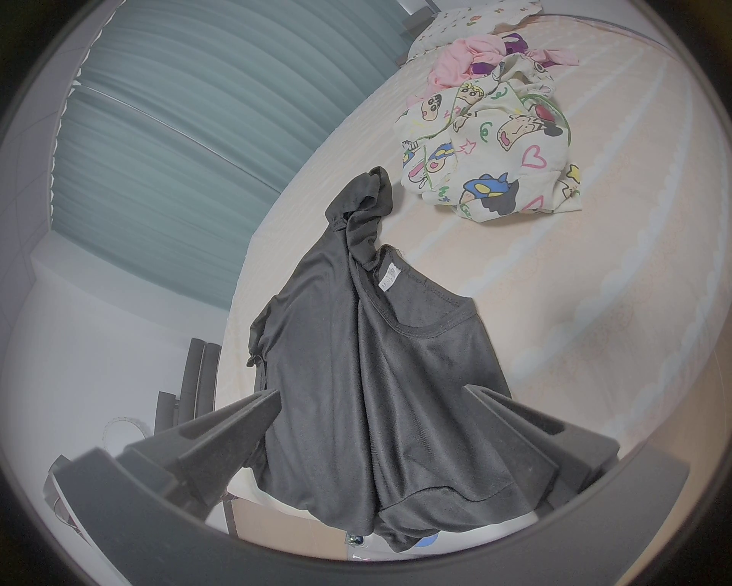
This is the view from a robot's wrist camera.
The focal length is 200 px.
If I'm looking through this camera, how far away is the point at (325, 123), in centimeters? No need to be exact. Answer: Depth: 113 cm.
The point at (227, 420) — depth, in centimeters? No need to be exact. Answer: About 5 cm from the camera.
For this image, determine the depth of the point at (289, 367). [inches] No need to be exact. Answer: Estimated at 12 in.
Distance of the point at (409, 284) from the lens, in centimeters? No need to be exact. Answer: 20 cm or so.
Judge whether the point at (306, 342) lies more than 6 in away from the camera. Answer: Yes.
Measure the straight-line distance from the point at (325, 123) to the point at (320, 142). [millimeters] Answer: Estimated: 144 mm.
